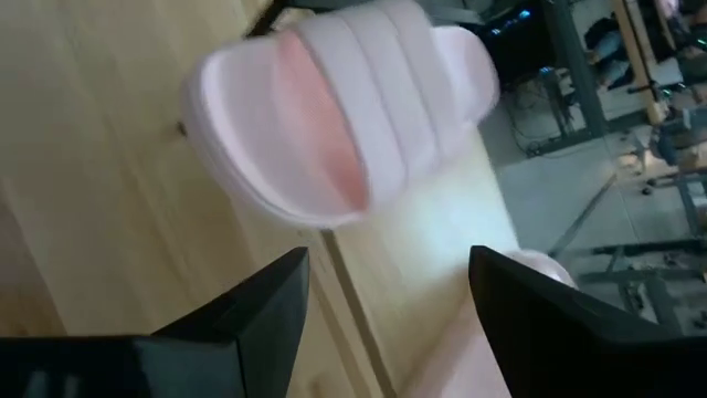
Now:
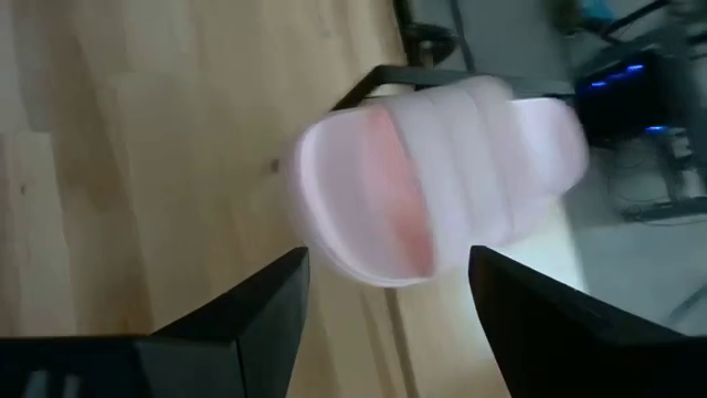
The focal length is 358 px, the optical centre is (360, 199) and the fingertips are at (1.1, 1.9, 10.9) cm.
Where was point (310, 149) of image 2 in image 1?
[216, 82]
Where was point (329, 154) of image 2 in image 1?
[239, 87]
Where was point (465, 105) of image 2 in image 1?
[384, 25]
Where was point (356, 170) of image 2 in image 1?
[275, 104]
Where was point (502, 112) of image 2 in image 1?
[421, 32]
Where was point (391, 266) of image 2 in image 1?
[323, 204]
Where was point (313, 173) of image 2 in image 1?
[222, 107]
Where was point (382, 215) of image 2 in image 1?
[305, 149]
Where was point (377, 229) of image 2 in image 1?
[301, 165]
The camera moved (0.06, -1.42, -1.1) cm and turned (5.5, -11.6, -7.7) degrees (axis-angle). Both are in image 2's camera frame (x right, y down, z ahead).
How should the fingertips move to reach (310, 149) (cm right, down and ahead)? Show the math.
In image 1: (216, 82)
Lens distortion: small
Without the rotation = (216, 82) rotated by (-5.5, 11.6, 7.7) degrees = (310, 112)
Parallax in y = 112 − 149 = -37 px
Pixels from centre = 112 − 199 = -87 px
Depth = (focal length × move down − pixels from centre × move ahead) / parallax = (358 × (-1.42) − (-87) × (-1.1)) / (-37) = (-508.36 − 95.7) / (-37) = -604.06 / (-37) = 16.3 cm
Right of the camera = (x − centre x) × depth / focal length = (310 − 360) × 16.3 / 358 = -2.3 cm
Down from the camera = (y − centre y) × depth / focal length = (149 − 199) × 16.3 / 358 = -2.3 cm
Offset = (right, down, depth) − fingertips = (-2.3, -2.3, 16.3) − (1.1, 1.9, 10.9) = (-3.4, -4.2, 5.4) cm
If I closed now, would that point be between the fingertips? no
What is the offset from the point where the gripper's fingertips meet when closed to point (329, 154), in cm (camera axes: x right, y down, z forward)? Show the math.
In image 1: (239, 87)
Lens distortion: small
Without the rotation = (239, 87) rotated by (-5.5, 11.6, 7.7) degrees = (330, 118)
Parallax in y = 118 − 154 = -36 px
Pixels from centre = 118 − 199 = -81 px
Depth = (focal length × move down − pixels from centre × move ahead) / parallax = (358 × (-1.42) − (-81) × (-1.1)) / (-36) = (-508.36 − 89.1) / (-36) = -597.46 / (-36) = 16.6 cm
Right of the camera = (x − centre x) × depth / focal length = (329 − 360) × 16.6 / 358 = -1.4 cm
Down from the camera = (y − centre y) × depth / focal length = (154 − 199) × 16.6 / 358 = -2.1 cm
Offset = (right, down, depth) − fingertips = (-1.4, -2.1, 16.6) − (1.1, 1.9, 10.9) = (-2.5, -4.0, 5.7) cm
If I closed now, would that point be between the fingertips? no
